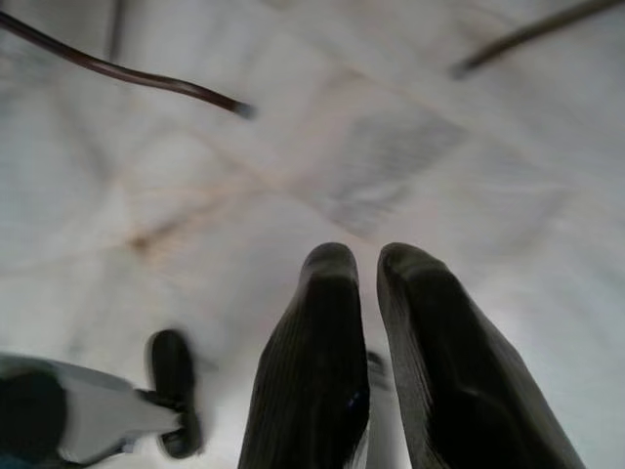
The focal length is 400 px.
Q: Let me know the depth of the surface at (60, 350).
1. 292.2 centimetres
2. 71.0 centimetres
3. 144.1 centimetres
4. 592.6 centimetres
A: 2
Q: distance camera the surface at (127, 103)
1. 53.9 centimetres
2. 80.4 centimetres
A: 2
Q: Estimate the real-world distance between the surface at (382, 178) and the surface at (68, 82).
1. 40.2 centimetres
2. 71.0 centimetres
A: 2
Q: If you measured from the camera, would the surface at (93, 423) or the surface at (382, 178) be closer?
1. the surface at (382, 178)
2. the surface at (93, 423)
A: 2
Q: How far off is the surface at (60, 350) from the surface at (144, 290)?
1. 19.6 centimetres
2. 31.8 centimetres
3. 12.1 centimetres
4. 51.5 centimetres
A: 1
Q: How far into the scene is the surface at (144, 290), counting from the camera?
1. 136.9 centimetres
2. 69.3 centimetres
3. 35.1 centimetres
4. 270.3 centimetres
A: 2
Q: What is the distance between the camera and the surface at (68, 82)?
1. 270.4 centimetres
2. 84.3 centimetres
3. 151.0 centimetres
A: 2
